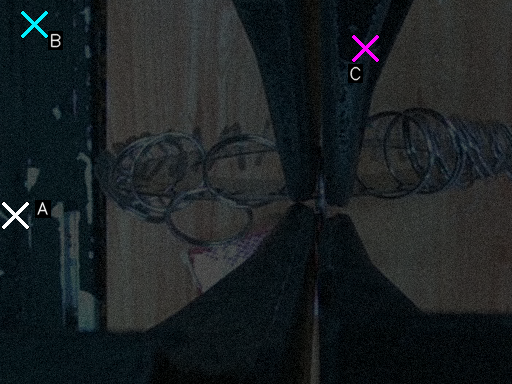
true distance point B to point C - 34.3 centimetres
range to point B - 40.7 centimetres
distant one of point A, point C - Point A
